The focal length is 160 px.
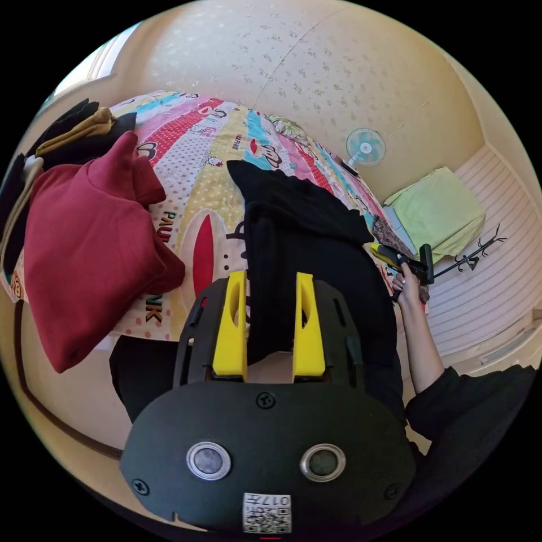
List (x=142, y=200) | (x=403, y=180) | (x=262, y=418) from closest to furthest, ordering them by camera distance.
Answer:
(x=262, y=418), (x=142, y=200), (x=403, y=180)

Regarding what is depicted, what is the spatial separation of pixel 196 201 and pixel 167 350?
0.25 meters

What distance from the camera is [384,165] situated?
1.36 metres

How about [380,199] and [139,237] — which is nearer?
[139,237]

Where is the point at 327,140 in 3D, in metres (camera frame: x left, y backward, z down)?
(-0.542, -1.202, -1.370)

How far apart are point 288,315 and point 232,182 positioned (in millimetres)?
328

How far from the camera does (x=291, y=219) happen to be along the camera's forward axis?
1.076 feet

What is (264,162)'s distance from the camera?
491 mm

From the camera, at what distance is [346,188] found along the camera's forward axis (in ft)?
2.81

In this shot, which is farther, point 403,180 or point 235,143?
point 403,180

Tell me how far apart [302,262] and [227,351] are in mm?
266

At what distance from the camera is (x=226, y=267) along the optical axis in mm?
233

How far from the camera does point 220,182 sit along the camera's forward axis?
317 millimetres

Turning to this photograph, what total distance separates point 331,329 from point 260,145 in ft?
2.50

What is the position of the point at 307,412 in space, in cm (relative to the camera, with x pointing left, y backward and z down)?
(-1.2, -4.1, 4.7)

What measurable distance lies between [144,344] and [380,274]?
2.016ft

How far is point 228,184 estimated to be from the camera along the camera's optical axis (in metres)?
0.33

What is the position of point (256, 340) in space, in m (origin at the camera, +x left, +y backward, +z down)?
(0.025, -0.216, 0.092)

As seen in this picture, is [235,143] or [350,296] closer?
[350,296]

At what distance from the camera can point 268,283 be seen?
24.7 cm

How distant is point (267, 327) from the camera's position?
229 millimetres

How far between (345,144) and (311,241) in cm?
168.3

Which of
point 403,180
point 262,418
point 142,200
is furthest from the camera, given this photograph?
point 403,180
